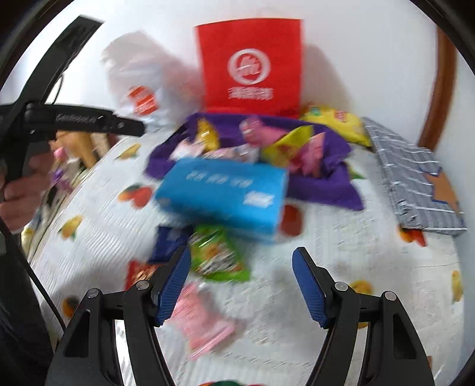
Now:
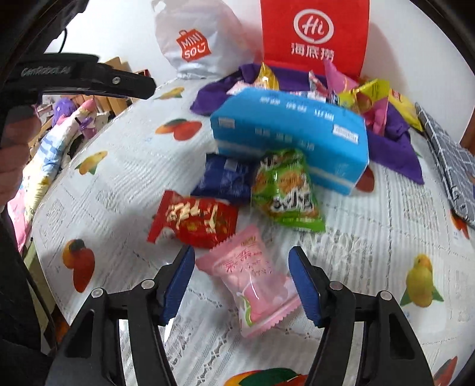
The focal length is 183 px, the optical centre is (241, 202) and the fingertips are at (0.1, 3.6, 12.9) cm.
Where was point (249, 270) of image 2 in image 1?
[187, 316]
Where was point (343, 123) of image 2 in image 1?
[260, 186]
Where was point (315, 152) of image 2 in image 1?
[233, 220]
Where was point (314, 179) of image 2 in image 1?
[240, 236]
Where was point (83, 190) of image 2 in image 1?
[69, 255]
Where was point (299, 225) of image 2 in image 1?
[228, 279]
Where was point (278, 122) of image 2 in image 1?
[201, 200]
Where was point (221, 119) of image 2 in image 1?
[160, 199]
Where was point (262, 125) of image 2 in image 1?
[189, 203]
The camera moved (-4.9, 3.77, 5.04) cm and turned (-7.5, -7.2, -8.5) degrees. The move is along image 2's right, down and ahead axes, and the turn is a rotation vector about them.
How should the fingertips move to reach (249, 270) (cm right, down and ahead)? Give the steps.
In image 1: (187, 316)
Lens distortion: too large to triangulate
Depth ≈ 11.0 cm
Right of the camera ≈ 0.5 cm
Down from the camera ≈ 4.3 cm
Offset = (right, down, depth) - fingertips = (0.5, 4.3, 11.0) - (0.1, 3.6, 12.9) = (0.4, 0.7, -1.9) cm
Between the fingers? yes
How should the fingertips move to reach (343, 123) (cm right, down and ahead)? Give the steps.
In image 1: (260, 186)
Lens distortion: too large to triangulate
Depth ≈ 14.4 cm
Right of the camera ≈ 9.9 cm
Down from the camera ≈ -7.6 cm
Offset = (right, down, depth) - fingertips = (9.9, -7.6, 14.4) - (0.1, 3.6, 12.9) = (9.8, -11.2, 1.5) cm
Between the fingers? no
